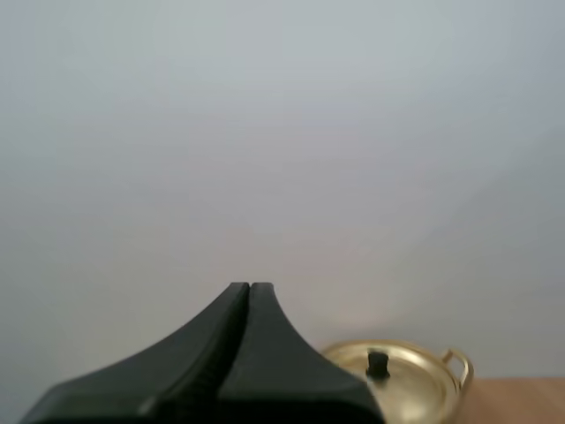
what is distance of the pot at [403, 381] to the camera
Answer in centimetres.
The camera is 36.8 cm from the pot at [403, 381].
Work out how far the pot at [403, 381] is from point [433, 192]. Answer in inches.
9.7 in or so.
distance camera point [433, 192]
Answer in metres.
0.472 m, roughly.
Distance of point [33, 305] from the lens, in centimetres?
Point [33, 305] sits about 49.0 cm away.
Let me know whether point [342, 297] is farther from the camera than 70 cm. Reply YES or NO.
NO
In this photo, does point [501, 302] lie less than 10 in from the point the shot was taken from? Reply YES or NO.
NO
